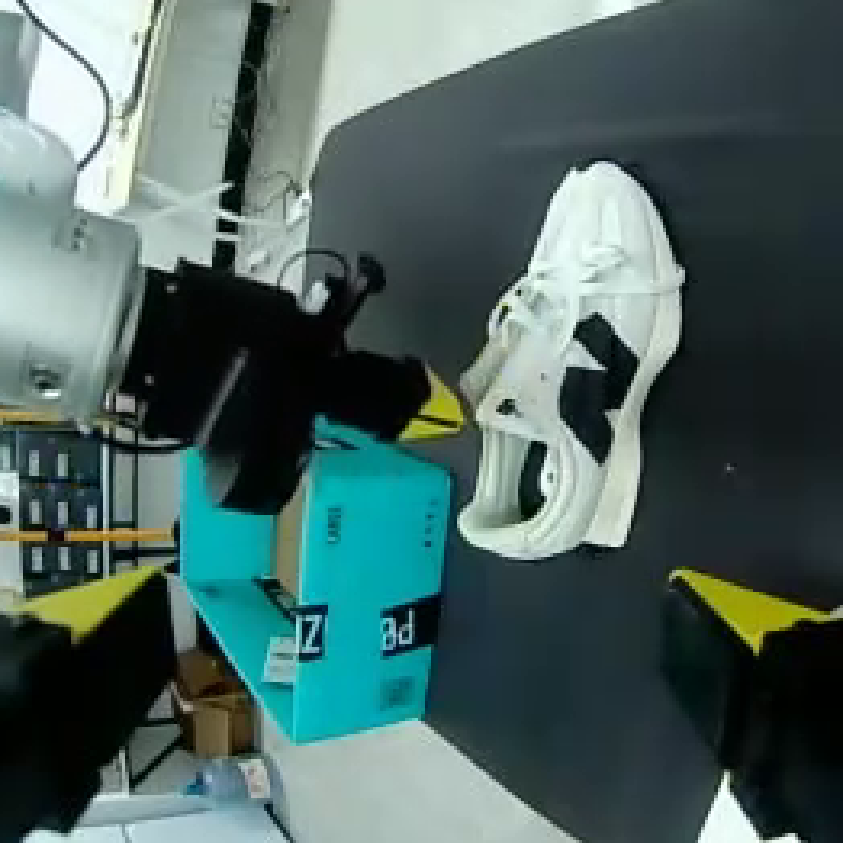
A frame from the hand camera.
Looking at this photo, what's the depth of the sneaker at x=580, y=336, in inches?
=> Approx. 17.4 inches.
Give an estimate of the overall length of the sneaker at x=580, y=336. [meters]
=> Approx. 0.280 meters.
